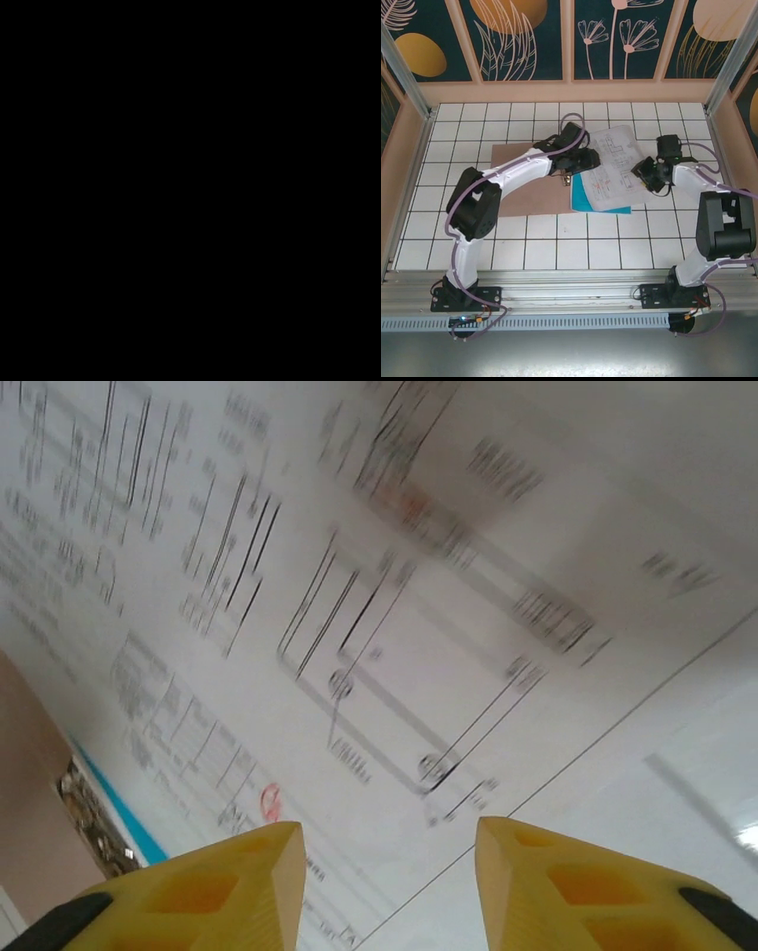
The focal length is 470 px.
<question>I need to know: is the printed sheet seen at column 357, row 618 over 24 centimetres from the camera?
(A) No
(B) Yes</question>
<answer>(A) No</answer>
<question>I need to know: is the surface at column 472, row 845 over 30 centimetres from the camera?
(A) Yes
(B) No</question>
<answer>(B) No</answer>
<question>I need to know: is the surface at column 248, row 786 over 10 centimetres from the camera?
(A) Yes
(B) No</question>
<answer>(A) Yes</answer>
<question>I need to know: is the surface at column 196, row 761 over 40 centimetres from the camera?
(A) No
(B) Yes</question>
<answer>(A) No</answer>
